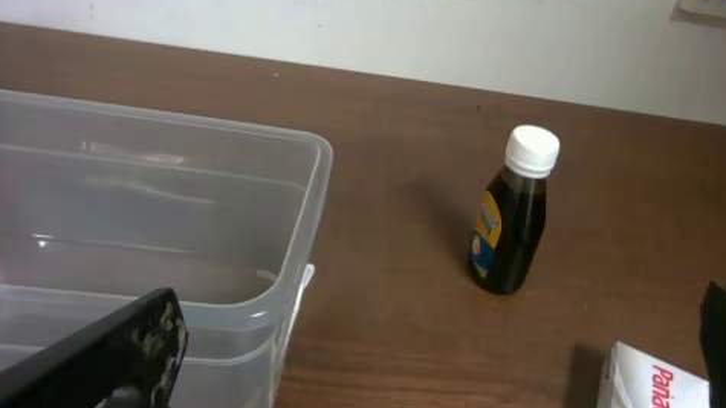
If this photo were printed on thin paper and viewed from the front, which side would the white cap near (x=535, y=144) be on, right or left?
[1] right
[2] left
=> 1
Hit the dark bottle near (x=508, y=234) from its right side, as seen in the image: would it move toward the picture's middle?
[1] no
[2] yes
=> 2
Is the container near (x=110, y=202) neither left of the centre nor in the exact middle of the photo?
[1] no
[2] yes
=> 1
